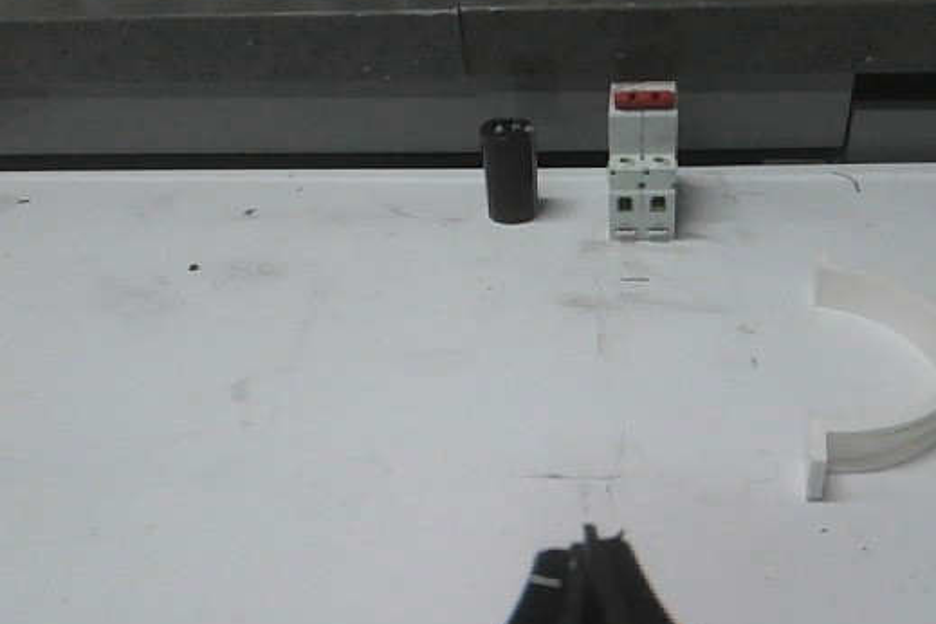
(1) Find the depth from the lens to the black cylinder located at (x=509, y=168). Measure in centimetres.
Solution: 47.9 centimetres.
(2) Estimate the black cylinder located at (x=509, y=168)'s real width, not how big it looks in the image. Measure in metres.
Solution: 0.028 metres.
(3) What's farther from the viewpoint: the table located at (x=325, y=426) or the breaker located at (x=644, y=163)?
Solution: The breaker.
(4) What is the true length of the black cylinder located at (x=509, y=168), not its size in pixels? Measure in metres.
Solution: 0.057 metres.
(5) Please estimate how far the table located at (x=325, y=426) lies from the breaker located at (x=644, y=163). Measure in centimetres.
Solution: 21.0 centimetres.
